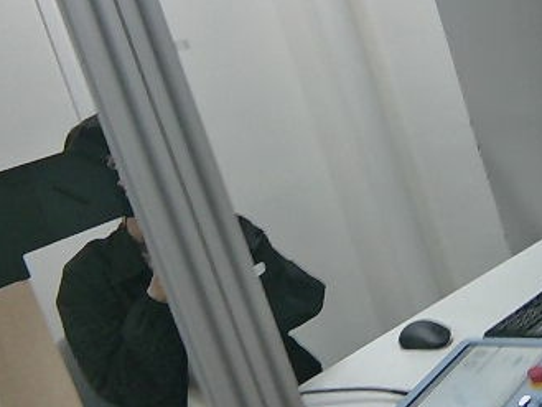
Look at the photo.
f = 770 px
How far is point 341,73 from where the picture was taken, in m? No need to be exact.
Approx. 2.65 m.
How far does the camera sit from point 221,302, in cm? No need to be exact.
Approx. 57 cm.
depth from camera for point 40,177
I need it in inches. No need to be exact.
Approx. 44 in.
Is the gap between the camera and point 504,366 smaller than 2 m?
Yes.
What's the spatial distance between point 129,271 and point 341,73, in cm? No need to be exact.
Approx. 135 cm.
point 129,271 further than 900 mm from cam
Yes.
